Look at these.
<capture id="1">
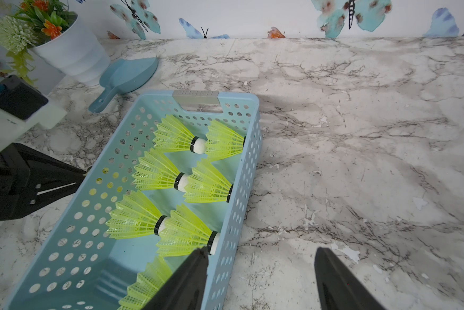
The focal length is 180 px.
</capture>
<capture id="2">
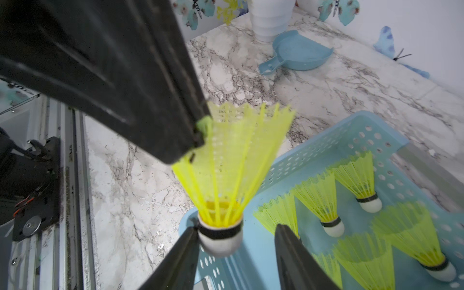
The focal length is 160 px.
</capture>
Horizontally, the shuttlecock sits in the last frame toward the right.
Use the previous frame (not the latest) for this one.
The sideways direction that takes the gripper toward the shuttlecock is left.
